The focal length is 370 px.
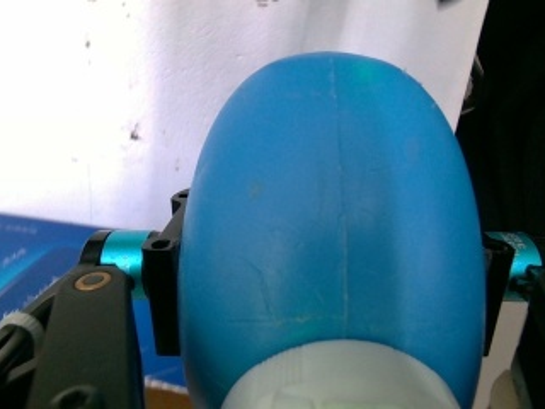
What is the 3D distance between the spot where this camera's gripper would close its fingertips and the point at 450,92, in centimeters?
23.4

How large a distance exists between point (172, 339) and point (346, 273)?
0.05 metres

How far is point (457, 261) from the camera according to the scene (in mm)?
67

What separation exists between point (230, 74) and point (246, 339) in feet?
0.84

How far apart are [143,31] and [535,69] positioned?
347 mm

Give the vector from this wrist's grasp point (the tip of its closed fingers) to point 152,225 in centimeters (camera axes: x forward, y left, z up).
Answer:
(21.6, 11.8, -1.1)

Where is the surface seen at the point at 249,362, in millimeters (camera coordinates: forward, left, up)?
(63, 4, -27)

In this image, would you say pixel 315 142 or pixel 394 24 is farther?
pixel 394 24

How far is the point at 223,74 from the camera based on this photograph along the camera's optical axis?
287mm

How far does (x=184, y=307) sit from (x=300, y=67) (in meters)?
0.06

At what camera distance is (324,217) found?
2.61 inches

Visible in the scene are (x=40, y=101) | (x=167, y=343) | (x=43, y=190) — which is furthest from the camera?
(x=43, y=190)

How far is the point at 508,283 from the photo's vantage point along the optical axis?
8.5 cm

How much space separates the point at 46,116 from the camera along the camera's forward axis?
0.30 m

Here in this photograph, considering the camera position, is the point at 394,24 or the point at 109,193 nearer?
the point at 394,24

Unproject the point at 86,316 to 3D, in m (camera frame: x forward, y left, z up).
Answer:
(0.063, 0.032, -0.019)

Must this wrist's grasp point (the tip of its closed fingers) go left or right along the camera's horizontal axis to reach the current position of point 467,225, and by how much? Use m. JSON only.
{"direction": "right", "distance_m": 0.026}

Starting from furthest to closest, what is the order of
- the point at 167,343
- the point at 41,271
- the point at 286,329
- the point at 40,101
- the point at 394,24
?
the point at 40,101 → the point at 394,24 → the point at 41,271 → the point at 167,343 → the point at 286,329

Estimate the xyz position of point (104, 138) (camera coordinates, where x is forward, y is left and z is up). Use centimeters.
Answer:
(30.7, 13.9, 5.4)

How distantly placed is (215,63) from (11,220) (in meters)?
0.22

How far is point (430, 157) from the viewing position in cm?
7.2

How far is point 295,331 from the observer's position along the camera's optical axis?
6.2 cm

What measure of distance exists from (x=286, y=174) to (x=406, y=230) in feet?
0.08

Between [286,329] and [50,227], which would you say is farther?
[50,227]

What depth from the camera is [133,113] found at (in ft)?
0.98

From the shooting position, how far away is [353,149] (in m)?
0.07

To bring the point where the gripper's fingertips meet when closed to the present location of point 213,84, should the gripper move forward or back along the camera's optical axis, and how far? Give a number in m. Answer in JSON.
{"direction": "forward", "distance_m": 0.177}
